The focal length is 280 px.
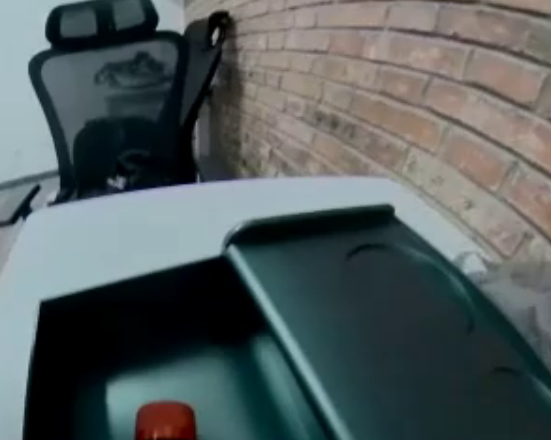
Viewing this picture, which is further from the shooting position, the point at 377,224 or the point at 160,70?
the point at 160,70

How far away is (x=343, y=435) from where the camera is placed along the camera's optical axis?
3.56 inches

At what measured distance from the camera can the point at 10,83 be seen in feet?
5.900

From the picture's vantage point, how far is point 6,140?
1.883 metres

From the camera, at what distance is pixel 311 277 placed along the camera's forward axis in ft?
0.539

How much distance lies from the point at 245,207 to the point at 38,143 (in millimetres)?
2702

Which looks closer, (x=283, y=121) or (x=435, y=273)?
(x=435, y=273)

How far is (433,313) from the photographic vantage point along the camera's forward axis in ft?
0.512

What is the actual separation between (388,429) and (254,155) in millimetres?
1160

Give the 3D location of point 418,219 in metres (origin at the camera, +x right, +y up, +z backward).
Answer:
(0.214, 0.009, -0.445)

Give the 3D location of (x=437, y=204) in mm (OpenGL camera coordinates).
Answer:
(264, 36, -482)

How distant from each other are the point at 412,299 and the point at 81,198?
0.986m

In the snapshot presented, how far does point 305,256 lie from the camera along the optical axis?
7.07 inches

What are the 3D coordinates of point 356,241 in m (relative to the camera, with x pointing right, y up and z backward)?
(0.055, -0.013, -0.201)

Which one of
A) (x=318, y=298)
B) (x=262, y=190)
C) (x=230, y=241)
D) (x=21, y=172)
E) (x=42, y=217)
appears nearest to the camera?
(x=318, y=298)

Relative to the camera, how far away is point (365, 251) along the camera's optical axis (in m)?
0.195

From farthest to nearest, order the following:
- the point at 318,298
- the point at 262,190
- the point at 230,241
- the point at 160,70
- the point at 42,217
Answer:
the point at 160,70
the point at 262,190
the point at 42,217
the point at 230,241
the point at 318,298

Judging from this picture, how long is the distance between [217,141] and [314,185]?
1.345 metres

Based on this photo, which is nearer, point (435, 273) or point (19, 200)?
point (435, 273)

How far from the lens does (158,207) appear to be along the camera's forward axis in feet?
1.118

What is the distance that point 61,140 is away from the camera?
816 millimetres

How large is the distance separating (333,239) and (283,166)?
0.807m

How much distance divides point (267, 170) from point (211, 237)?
2.719ft
